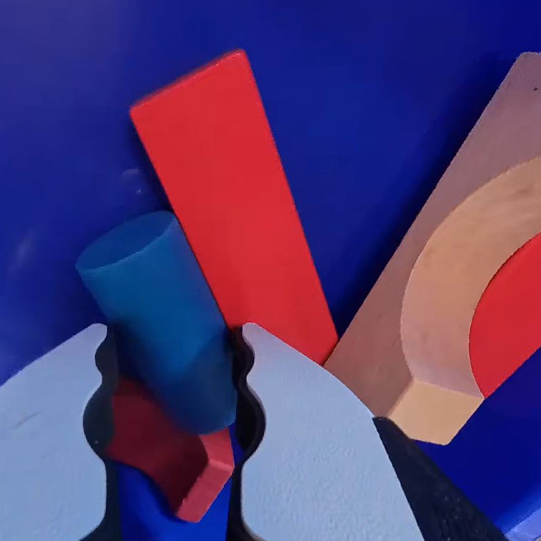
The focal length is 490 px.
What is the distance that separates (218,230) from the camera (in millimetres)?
133

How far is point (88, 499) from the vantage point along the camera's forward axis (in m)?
0.066

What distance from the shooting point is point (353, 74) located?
0.140 meters

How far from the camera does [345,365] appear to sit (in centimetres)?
14.7

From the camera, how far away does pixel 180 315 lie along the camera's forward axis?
0.411ft

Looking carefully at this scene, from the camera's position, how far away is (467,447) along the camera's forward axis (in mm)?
169

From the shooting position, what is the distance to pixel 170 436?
0.505 feet

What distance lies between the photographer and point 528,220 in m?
0.143
